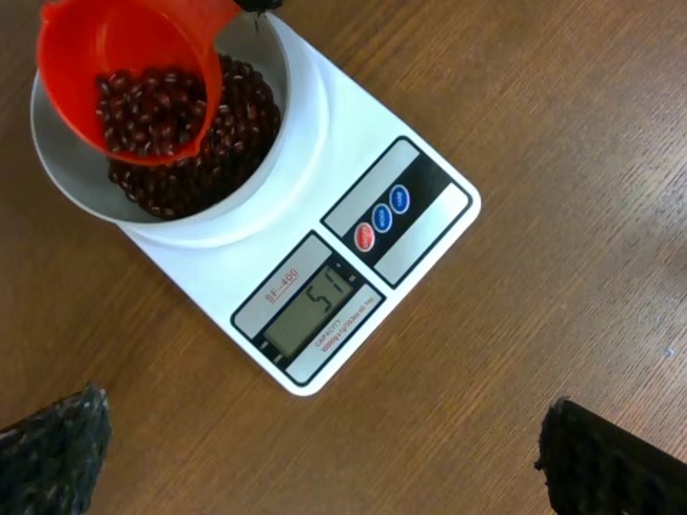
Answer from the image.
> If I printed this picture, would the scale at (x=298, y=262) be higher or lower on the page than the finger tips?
higher
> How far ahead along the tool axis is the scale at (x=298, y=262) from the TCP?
15.7 centimetres
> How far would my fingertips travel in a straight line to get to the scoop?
14.6 centimetres
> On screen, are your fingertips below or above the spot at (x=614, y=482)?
above
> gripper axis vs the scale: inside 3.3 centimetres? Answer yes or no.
no
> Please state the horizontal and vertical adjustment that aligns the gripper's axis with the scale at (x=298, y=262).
1.8 centimetres to the left, then 4.2 centimetres down
